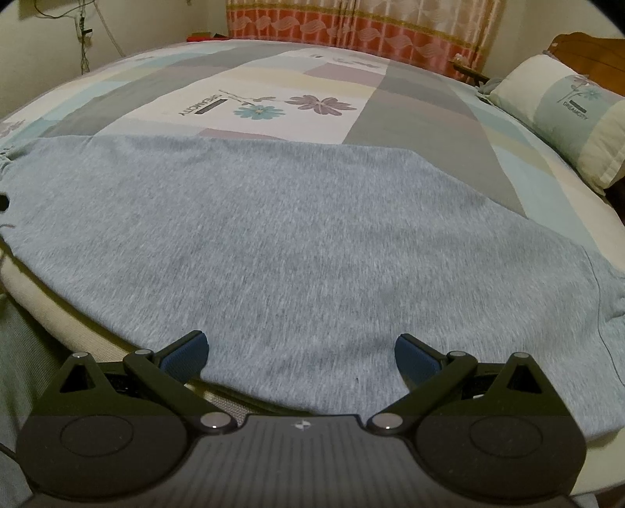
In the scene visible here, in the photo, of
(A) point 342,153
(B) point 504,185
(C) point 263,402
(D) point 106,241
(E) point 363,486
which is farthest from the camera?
(B) point 504,185

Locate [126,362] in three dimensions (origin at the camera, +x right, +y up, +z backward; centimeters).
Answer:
(-5.7, -2.9, -7.8)

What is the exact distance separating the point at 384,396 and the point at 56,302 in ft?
0.706

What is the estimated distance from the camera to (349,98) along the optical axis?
45.3cm

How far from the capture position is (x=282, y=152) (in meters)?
0.267

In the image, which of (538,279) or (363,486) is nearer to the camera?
(363,486)

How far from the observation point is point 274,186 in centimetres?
23.4

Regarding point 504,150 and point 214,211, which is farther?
point 504,150

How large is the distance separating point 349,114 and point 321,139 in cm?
12.1

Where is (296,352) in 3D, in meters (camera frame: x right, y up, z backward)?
(-0.004, -0.041, -0.142)

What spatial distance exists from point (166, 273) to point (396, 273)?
0.479ft

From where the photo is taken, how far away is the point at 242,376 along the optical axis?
0.132 meters

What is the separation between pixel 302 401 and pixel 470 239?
18.3 cm

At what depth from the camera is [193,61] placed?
2.109 ft

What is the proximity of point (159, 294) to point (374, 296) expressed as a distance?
12.8 cm

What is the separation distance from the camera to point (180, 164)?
249 millimetres

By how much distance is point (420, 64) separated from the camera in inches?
69.22

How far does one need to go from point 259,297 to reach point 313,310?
32 millimetres

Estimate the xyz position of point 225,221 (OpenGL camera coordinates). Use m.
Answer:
(-0.056, 0.035, -0.202)

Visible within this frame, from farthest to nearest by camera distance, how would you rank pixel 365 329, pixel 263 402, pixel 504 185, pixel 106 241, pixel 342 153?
pixel 504 185 > pixel 342 153 > pixel 106 241 > pixel 365 329 > pixel 263 402

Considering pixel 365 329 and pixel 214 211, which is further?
pixel 214 211

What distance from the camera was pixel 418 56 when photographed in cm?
170.8

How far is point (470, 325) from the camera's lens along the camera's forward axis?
0.159 m
